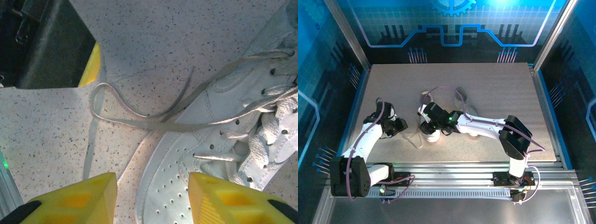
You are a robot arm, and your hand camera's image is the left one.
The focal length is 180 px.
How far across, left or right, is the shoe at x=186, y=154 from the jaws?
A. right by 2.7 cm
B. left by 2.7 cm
A
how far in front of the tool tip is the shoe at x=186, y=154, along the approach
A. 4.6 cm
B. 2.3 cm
A
